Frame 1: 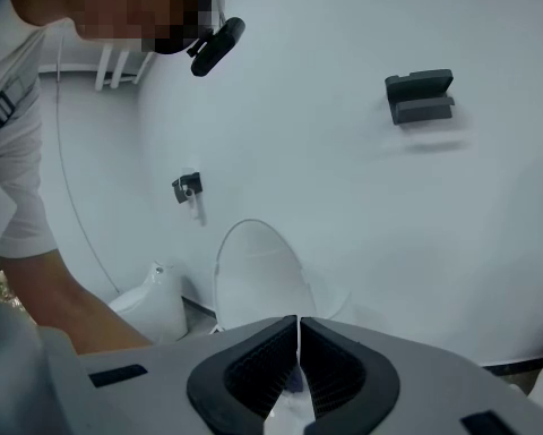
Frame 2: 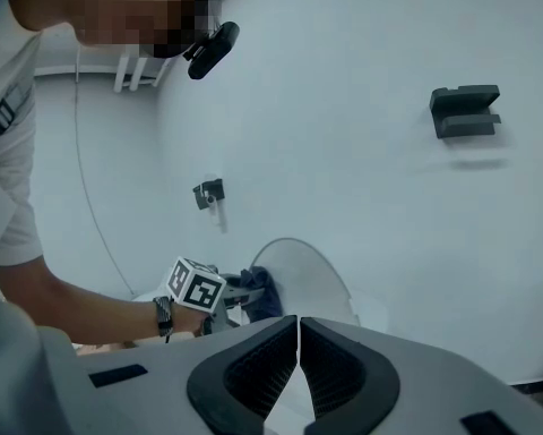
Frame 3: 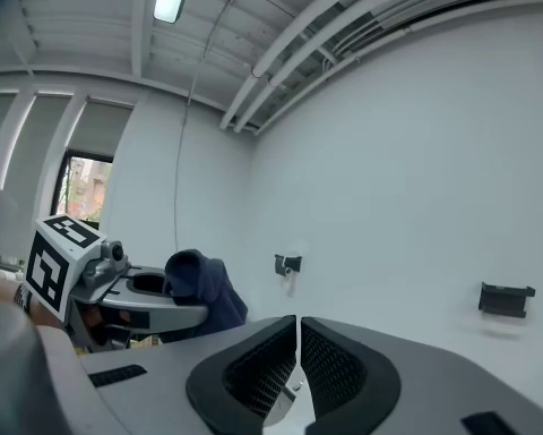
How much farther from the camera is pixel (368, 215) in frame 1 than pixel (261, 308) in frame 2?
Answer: 121 mm
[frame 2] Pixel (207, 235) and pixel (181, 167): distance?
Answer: 597 mm
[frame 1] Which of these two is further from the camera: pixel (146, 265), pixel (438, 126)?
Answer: pixel (146, 265)
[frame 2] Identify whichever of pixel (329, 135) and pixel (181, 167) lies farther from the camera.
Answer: pixel (181, 167)
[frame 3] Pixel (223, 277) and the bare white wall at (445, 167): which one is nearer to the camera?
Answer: pixel (223, 277)
